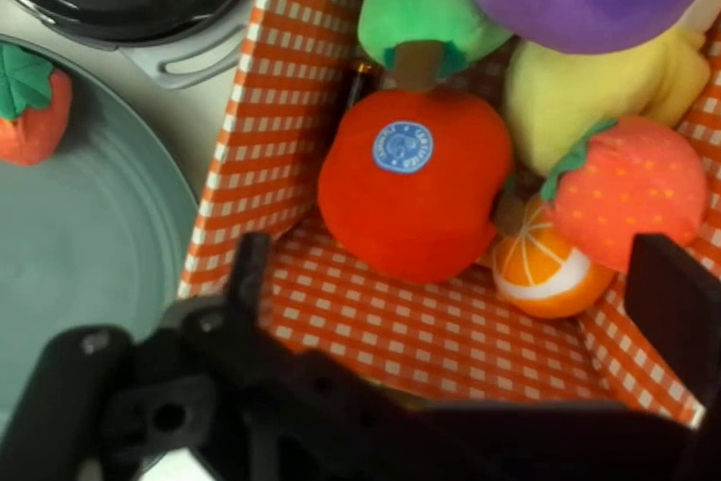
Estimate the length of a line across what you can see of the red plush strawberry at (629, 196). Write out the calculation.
Physical span ≈ 5.1 cm
Edge pixels: (579, 248), (686, 140)
Apparent span = sqrt((686 - 579)^2 + (248 - 140)^2) = 152 px
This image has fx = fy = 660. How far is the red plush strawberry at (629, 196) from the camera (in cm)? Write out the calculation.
Depth = focal length * physical span / apparent span = 660 * 5.1 / 152 = 22.1 cm
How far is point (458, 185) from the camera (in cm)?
24.0
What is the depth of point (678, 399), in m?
0.215
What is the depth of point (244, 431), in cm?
10.0
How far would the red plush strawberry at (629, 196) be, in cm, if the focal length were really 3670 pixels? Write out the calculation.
Depth = focal length * physical span / apparent span = 3670 * 5.1 / 152 = 123.1 cm
